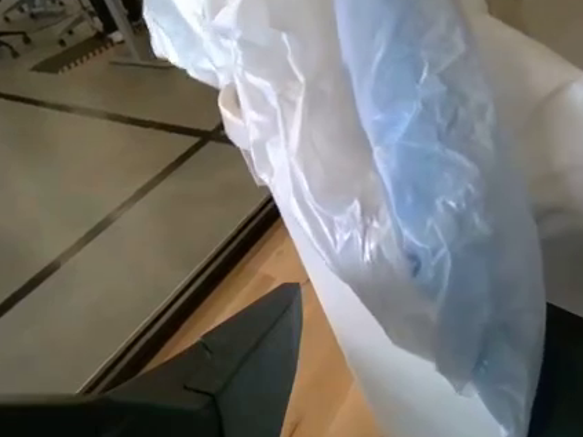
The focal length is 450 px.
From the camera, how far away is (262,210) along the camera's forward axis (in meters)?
0.551

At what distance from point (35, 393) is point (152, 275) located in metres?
0.520

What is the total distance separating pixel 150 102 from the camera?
10.121ft

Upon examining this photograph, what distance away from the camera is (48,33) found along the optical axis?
4.621 meters

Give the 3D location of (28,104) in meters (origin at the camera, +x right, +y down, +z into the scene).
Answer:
(-1.879, -0.825, 3.493)

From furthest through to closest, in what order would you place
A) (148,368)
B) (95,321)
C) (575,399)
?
(95,321) > (148,368) > (575,399)

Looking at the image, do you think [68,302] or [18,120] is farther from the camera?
[18,120]

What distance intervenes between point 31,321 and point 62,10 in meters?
3.695

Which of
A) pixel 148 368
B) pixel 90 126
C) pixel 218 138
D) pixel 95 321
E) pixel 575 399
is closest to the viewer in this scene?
pixel 575 399

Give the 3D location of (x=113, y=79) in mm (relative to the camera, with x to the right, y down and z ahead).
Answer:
(-1313, -1042, 3551)

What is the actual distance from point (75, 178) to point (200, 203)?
0.860 meters

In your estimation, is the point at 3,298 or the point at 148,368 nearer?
the point at 148,368

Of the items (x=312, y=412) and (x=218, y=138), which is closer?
(x=312, y=412)

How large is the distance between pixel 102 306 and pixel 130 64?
8.437 feet

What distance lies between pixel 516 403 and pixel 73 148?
304.7 cm

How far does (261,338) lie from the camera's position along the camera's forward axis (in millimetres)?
76

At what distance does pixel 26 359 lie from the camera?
5.320 feet

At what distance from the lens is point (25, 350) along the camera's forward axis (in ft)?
5.437

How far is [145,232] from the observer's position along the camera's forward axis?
2.008 meters

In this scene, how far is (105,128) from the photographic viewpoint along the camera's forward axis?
9.525ft

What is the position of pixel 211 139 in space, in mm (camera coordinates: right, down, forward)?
(-422, -425, 2507)

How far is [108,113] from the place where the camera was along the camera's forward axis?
308.4 centimetres

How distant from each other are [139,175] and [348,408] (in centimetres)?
222.0
